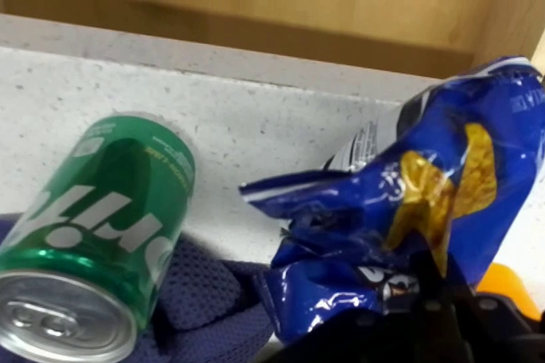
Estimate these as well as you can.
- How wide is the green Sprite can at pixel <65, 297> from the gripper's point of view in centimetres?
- 5.4 cm
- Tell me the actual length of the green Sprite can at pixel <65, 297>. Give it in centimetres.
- 11.5 cm
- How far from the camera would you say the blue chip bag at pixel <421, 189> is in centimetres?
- 13.1 cm
